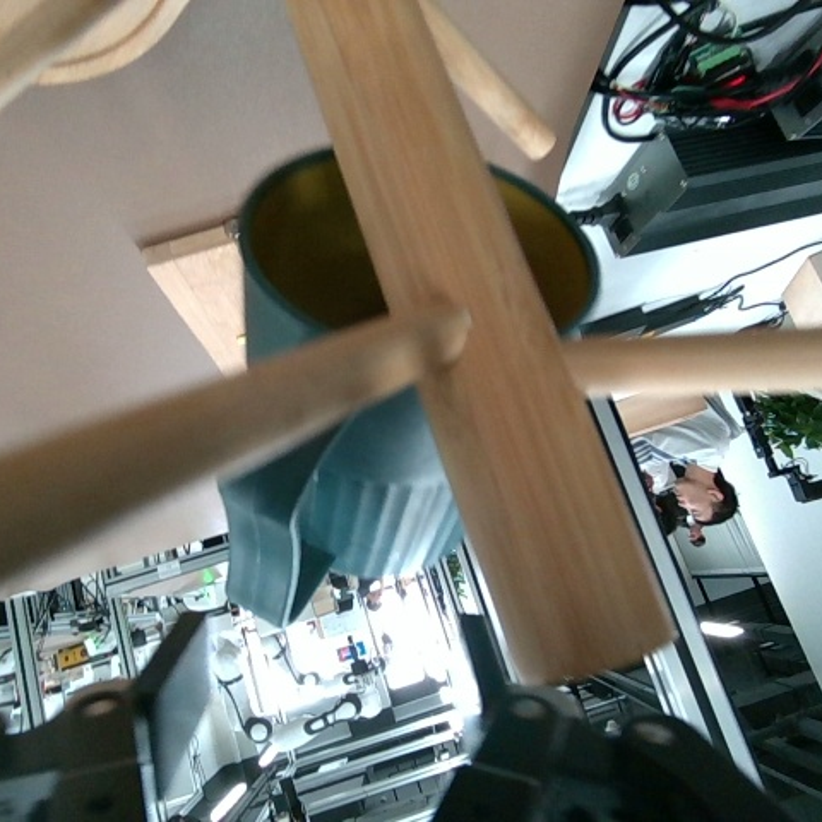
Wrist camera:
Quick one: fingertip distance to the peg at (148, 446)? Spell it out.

eleven centimetres

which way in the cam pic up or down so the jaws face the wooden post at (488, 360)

up

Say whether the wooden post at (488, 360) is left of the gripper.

no

